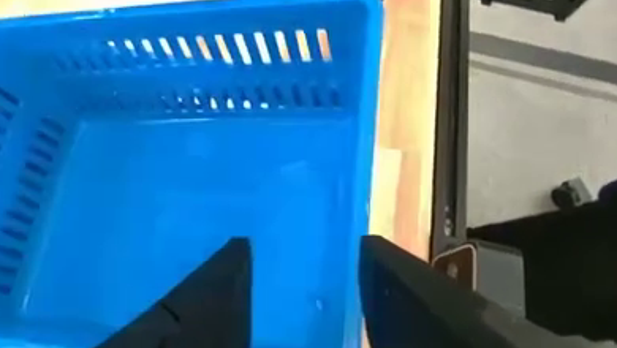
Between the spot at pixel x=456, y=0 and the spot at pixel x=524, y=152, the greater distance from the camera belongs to the spot at pixel x=524, y=152.
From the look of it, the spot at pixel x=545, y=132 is 140.4 centimetres from the camera.
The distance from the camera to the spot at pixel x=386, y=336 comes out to 9.1 centimetres.
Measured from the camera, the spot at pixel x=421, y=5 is 38.5 centimetres away.
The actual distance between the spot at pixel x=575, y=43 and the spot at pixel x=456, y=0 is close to 134.5 centimetres.
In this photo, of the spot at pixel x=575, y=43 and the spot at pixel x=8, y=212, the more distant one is the spot at pixel x=575, y=43.
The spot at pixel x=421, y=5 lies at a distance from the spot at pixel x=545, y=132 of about 115.0 centimetres.
